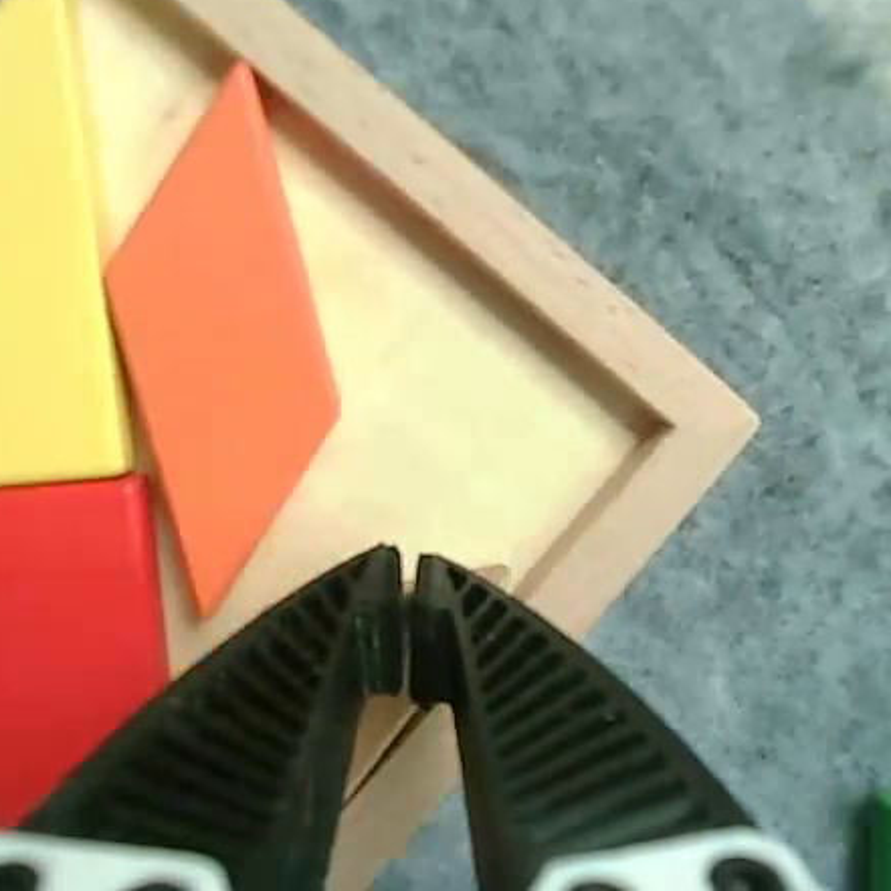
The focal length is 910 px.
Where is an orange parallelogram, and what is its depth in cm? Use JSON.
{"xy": [219, 394], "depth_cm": 11.9}
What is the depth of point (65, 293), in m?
0.117
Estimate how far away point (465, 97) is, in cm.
13.1
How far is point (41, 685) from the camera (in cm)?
12.0
